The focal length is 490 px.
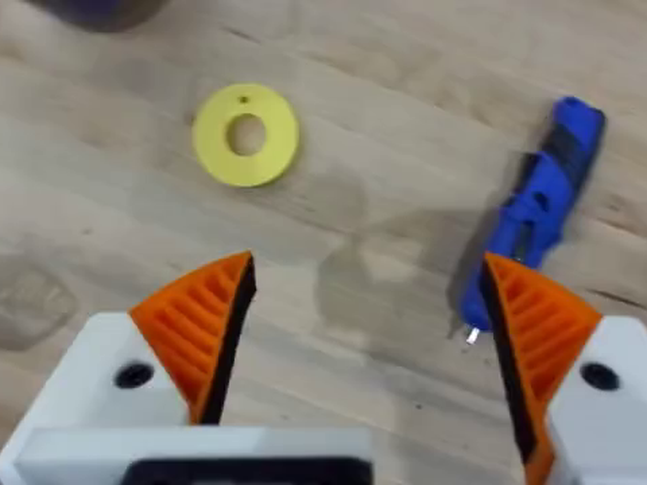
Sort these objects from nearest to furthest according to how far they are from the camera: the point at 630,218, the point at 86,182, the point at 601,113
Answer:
the point at 601,113, the point at 630,218, the point at 86,182

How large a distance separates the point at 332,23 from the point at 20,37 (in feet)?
0.918

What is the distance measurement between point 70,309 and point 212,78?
0.802ft

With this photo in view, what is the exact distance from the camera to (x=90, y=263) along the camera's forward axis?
1.505ft

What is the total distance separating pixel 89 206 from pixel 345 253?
0.234 metres

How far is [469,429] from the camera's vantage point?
0.438 meters

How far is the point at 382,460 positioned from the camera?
0.445m

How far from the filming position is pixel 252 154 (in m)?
0.439

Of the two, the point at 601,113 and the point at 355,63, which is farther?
the point at 355,63

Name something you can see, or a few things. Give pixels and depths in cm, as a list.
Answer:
- screwdriver [543, 201]: 39.0 cm

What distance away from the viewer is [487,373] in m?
0.435

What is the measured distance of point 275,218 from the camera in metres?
0.444

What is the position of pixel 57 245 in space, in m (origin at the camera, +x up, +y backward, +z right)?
(-0.003, -0.461, -0.240)

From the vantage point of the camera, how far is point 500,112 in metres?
0.423

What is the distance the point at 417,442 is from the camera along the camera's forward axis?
44.2 centimetres

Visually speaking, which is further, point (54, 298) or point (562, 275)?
point (54, 298)

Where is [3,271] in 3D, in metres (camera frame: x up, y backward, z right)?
(-0.026, -0.466, -0.290)

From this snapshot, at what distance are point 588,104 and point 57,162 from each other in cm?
47.5
